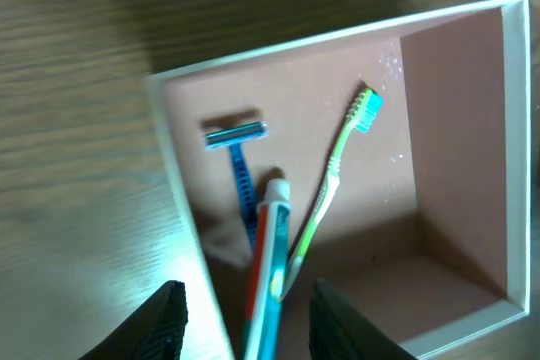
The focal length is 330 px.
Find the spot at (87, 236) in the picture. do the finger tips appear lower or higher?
lower
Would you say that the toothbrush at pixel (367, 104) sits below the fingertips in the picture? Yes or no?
no
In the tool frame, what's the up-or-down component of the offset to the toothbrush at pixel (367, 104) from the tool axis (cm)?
1.6 centimeters up
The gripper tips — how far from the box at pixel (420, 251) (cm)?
25.2 centimeters
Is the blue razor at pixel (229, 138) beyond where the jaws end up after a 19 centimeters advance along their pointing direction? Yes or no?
no
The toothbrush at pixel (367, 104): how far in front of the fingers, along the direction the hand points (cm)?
17.4 centimeters
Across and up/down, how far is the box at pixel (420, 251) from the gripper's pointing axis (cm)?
16.2 centimeters right, 11.0 centimeters down
